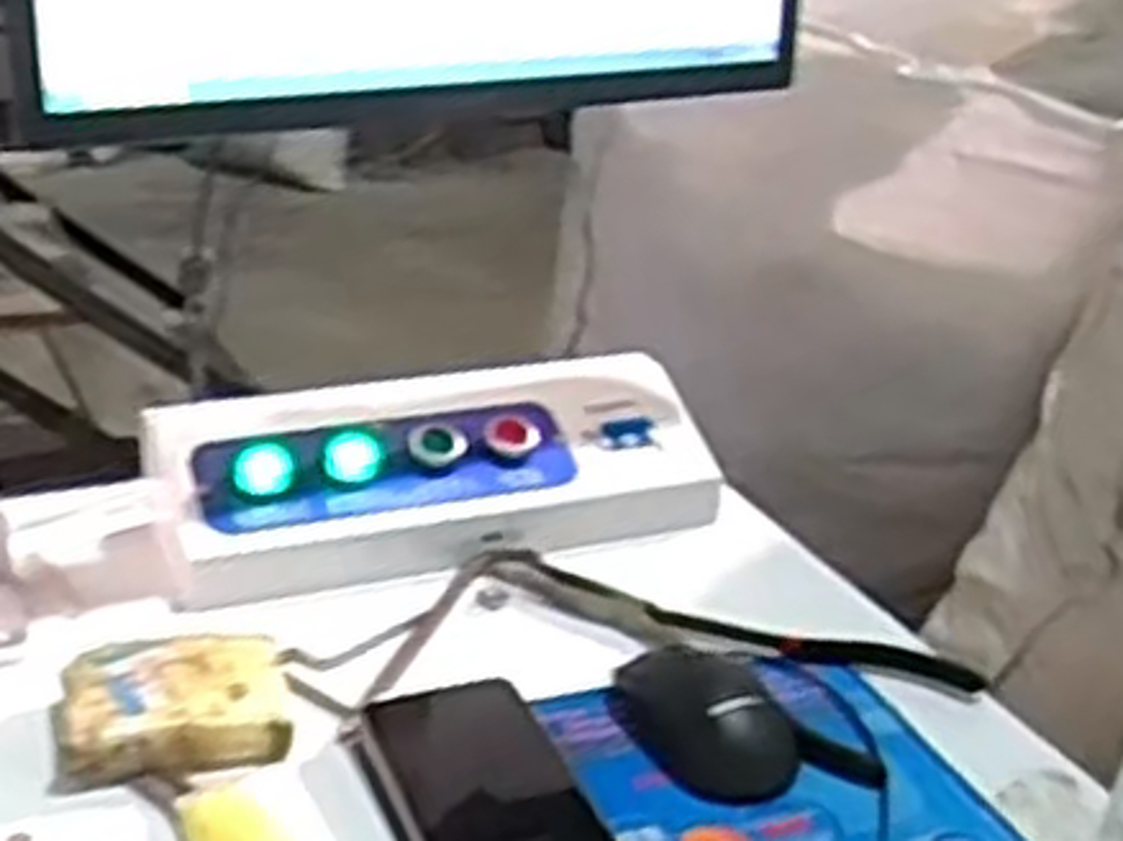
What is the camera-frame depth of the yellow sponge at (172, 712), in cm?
79.1
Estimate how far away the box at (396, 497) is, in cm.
100.3
